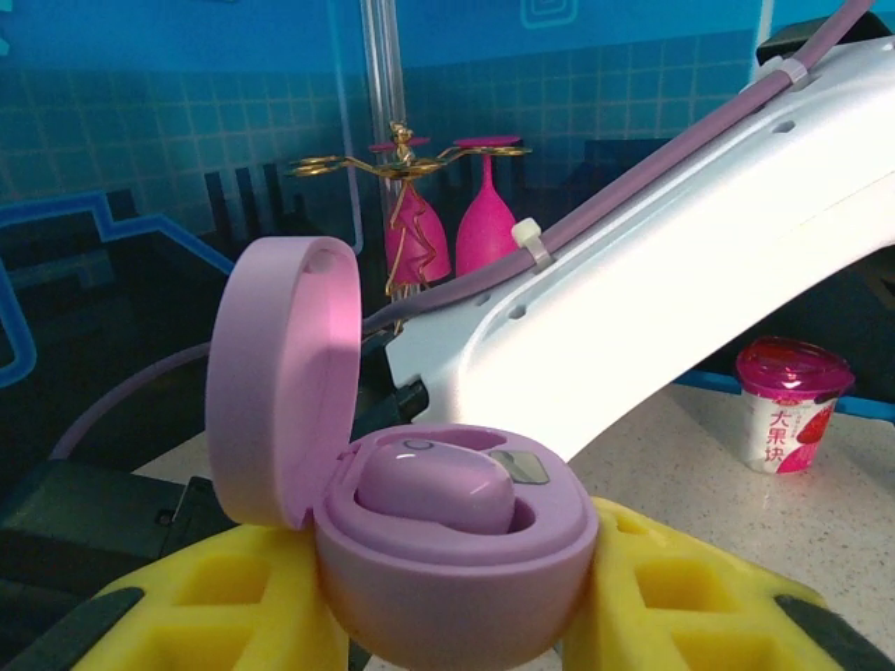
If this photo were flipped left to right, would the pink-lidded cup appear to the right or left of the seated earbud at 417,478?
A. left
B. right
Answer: A
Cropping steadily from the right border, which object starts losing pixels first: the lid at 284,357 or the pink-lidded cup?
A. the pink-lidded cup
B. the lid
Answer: A
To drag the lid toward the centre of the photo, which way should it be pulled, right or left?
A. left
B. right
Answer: B
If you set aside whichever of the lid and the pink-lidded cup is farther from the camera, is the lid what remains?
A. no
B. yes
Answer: B
